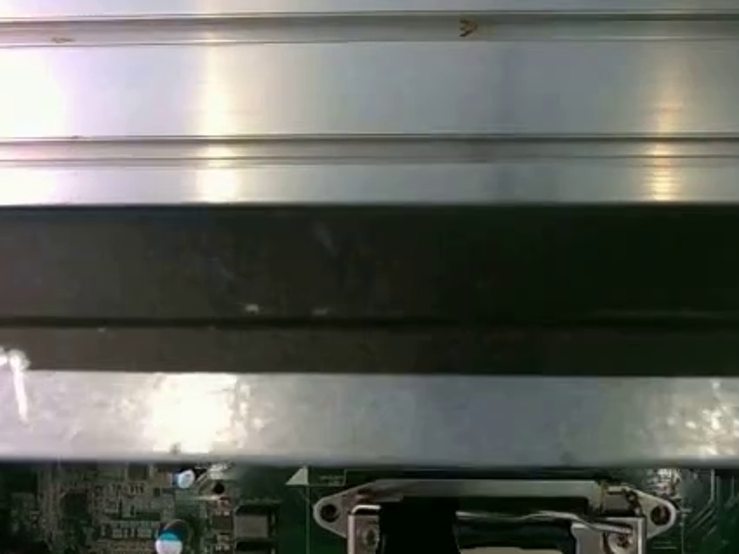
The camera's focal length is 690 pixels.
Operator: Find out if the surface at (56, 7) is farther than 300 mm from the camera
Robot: no
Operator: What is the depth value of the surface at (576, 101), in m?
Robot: around 0.218 m
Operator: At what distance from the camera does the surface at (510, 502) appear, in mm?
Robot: around 196 mm
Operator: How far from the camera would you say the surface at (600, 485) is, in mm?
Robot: around 195 mm
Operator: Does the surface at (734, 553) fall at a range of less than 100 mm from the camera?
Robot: no
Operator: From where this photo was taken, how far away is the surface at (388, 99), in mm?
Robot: around 221 mm
